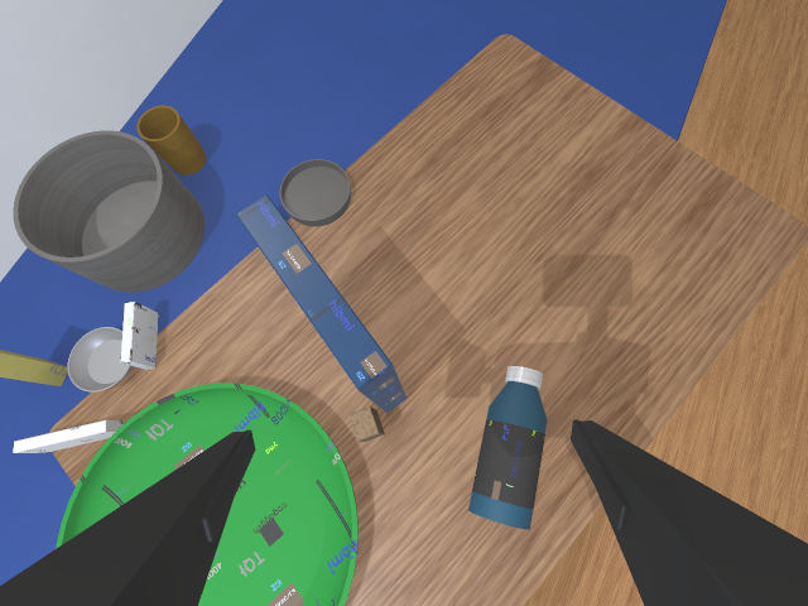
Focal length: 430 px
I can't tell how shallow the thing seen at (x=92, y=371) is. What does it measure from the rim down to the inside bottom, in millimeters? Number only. 14
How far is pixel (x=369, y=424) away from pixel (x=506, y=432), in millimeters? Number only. 110
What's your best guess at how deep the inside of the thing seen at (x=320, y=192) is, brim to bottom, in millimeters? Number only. 11
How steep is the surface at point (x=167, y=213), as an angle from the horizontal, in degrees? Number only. 89
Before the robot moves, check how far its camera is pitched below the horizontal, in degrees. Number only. 72
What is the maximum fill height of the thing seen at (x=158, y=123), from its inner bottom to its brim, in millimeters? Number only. 52
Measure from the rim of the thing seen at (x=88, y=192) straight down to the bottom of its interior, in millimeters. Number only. 75
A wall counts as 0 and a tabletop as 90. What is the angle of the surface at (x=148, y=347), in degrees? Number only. 0
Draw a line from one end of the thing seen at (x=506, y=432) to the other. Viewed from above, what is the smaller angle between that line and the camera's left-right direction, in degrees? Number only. 75
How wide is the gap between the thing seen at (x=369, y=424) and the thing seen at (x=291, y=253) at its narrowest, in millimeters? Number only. 6
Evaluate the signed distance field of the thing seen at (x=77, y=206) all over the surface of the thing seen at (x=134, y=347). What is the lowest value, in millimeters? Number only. 27
